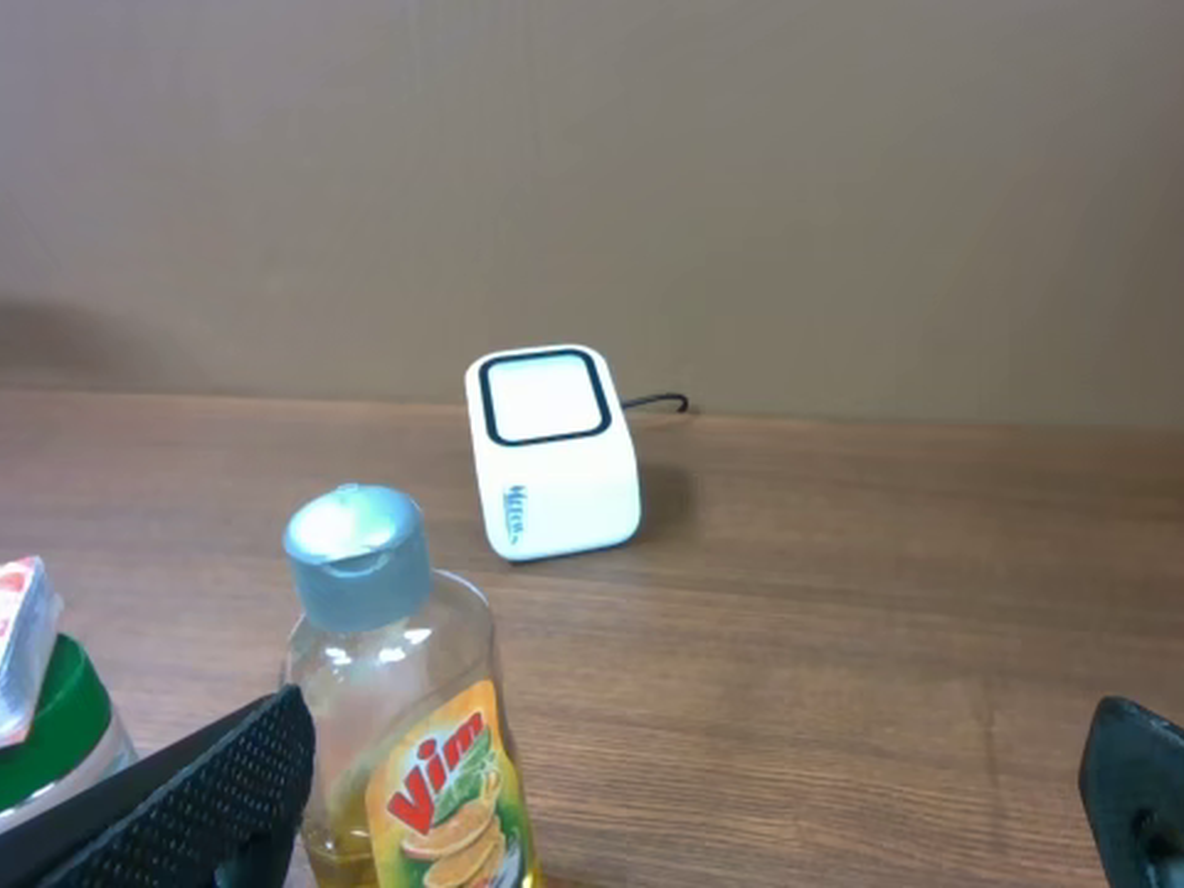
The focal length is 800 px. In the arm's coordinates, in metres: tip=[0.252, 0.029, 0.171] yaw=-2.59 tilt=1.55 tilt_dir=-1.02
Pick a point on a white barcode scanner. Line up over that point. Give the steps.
White barcode scanner: at (548, 430)
Where the gripper would land: below the picture
Offset right in the picture ≈ -0.090 m
Offset up in the picture ≈ 0.350 m
Picture right, in the arm's axes = (cos(yaw), sin(yaw)) = (cos(-2.59), sin(-2.59)) = (-0.852, -0.524)
Picture up, in the arm's axes = (-sin(yaw), cos(yaw)) = (0.524, -0.852)
Move = offset right × picture right + offset up × picture up = -0.090 × (-0.852, -0.524) + 0.350 × (0.524, -0.852) = (0.260, -0.251) m
Goal = tip + move = (0.252, 0.029) + (0.260, -0.251) = (0.512, -0.222) m
Distance to move = √(0.260² + (-0.251)²) = 0.361 m
Lined up to begin with (within 0.02 m)? 0.361 ≥ 0.02, so no
